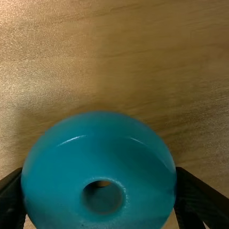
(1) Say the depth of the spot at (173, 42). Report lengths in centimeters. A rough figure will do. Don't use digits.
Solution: Eight centimetres.
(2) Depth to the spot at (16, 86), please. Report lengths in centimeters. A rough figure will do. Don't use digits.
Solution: Eight centimetres.
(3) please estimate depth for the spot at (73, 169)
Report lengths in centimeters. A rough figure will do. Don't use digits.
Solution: Seven centimetres.
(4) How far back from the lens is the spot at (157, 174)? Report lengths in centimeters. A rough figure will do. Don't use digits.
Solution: Eight centimetres.
